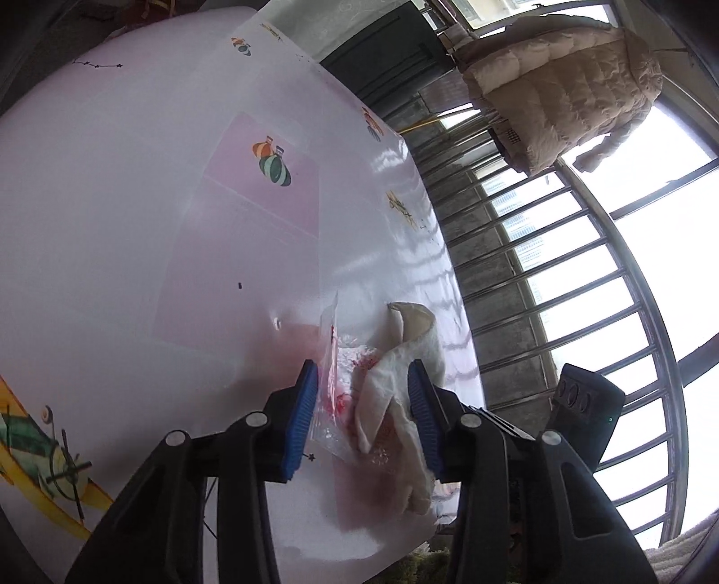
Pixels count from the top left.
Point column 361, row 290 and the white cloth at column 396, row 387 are 7.7 centimeters apart.
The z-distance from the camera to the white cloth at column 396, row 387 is 17.0 centimeters.
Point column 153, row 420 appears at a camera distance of 7.2 centimeters.
